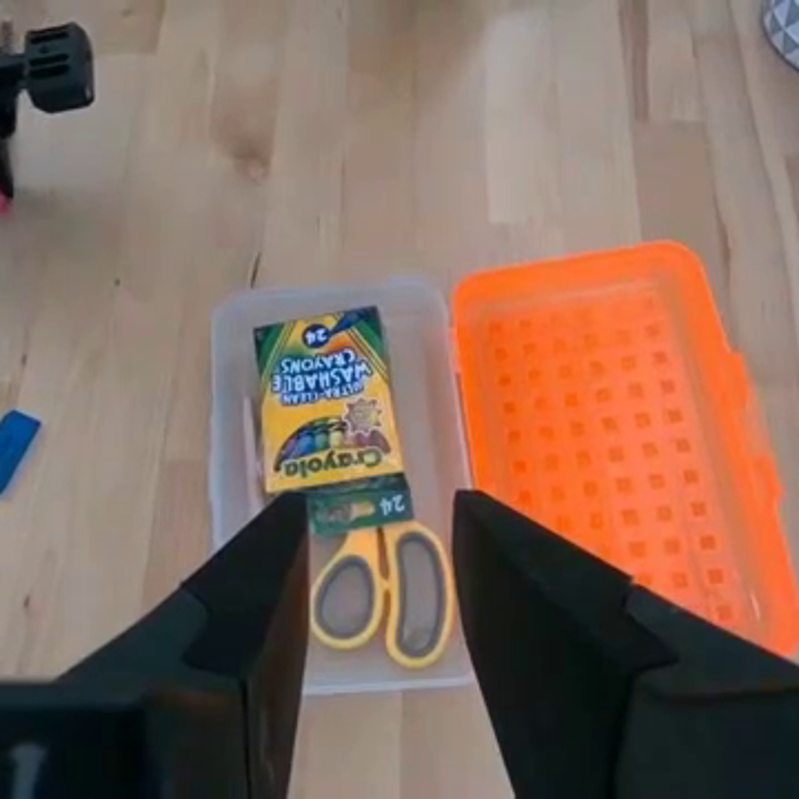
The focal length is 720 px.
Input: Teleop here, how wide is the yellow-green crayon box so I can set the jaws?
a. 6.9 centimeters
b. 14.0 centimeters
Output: a
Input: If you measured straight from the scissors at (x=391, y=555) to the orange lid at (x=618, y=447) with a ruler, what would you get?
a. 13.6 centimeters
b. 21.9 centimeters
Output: a
